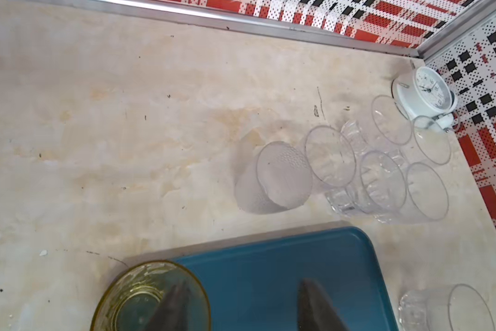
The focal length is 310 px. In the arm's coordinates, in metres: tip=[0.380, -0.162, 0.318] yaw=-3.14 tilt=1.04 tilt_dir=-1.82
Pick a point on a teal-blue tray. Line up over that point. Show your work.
Teal-blue tray: at (251, 276)
Going straight down, the gripper lands at: (132, 309)
Error right in the picture: about 0.140 m
Error up in the picture: about 0.035 m
Picture right, in the arm's axes = (cos(yaw), sin(yaw)) = (cos(-3.14), sin(-3.14)) = (-1.000, -0.002)
Picture up, in the arm's axes = (-sin(yaw), cos(yaw)) = (0.002, -1.000)
Move = error right * picture right + error up * picture up = 0.140 * (-1.000, -0.002) + 0.035 * (0.002, -1.000) = (-0.140, -0.035) m
New position = tip + move = (0.380, -0.162) + (-0.140, -0.035) = (0.240, -0.197) m
Length of the move = sqrt((-0.140)^2 + (-0.035)^2) = 0.144 m
Lined up before moving (within 0.02 m)? 0.144 >= 0.02, so no
